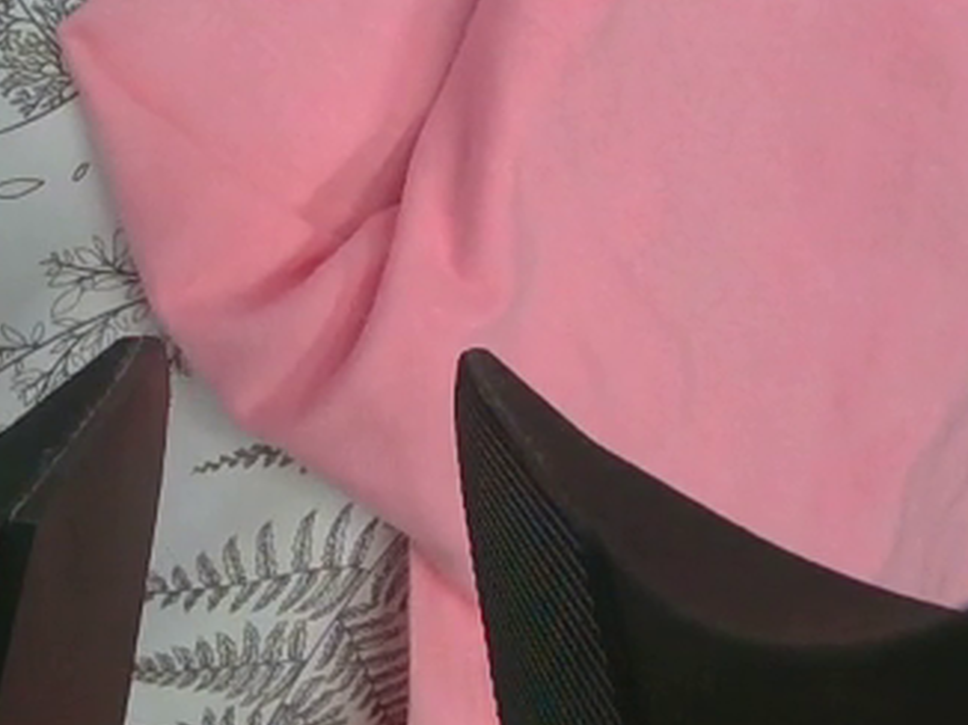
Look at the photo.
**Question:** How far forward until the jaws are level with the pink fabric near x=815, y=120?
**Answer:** 0.092 metres.

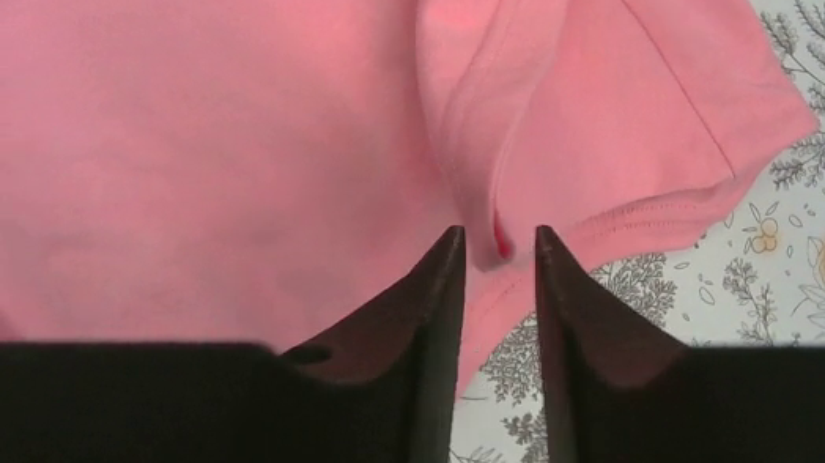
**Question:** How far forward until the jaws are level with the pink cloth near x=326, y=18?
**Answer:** 0.119 metres.

